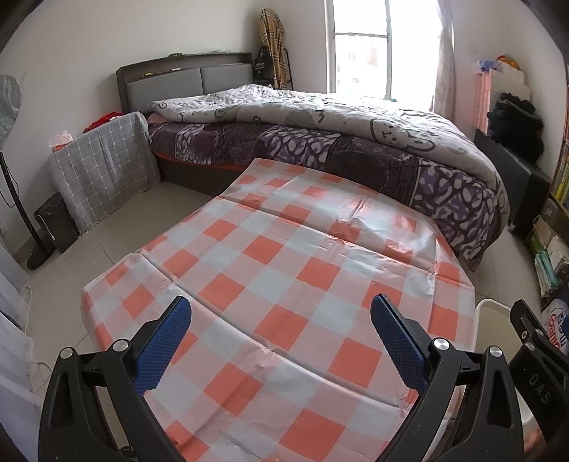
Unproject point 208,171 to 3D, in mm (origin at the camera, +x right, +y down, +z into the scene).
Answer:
(-368, -290, 1018)

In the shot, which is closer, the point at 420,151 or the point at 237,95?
the point at 420,151

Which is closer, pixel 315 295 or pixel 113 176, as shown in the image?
pixel 315 295

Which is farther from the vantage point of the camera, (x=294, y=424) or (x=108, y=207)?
(x=108, y=207)

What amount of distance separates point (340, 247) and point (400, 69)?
8.405ft

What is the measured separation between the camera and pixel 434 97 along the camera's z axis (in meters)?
1.611

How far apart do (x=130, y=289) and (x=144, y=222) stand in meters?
0.813

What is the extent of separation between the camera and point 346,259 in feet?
1.257

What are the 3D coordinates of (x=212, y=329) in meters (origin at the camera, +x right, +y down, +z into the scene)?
(-0.102, 0.140, 0.286)

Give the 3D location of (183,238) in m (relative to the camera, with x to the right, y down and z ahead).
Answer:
(-0.215, 0.014, 0.444)

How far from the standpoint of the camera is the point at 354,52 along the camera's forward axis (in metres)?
1.903

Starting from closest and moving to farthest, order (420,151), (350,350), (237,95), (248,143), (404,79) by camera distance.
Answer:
1. (350,350)
2. (420,151)
3. (248,143)
4. (237,95)
5. (404,79)

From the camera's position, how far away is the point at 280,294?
1.099 ft

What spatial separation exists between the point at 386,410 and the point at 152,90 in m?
2.034

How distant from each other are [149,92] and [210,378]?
1.860m

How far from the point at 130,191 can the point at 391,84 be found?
270.3 centimetres

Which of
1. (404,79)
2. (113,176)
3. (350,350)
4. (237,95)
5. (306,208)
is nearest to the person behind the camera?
(350,350)

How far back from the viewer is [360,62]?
1.956m

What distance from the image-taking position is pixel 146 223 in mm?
990

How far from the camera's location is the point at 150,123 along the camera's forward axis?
1.238 m

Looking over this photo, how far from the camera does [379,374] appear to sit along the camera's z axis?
22.4cm

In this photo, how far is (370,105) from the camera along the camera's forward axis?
47.46 inches

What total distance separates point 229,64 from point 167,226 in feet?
6.113
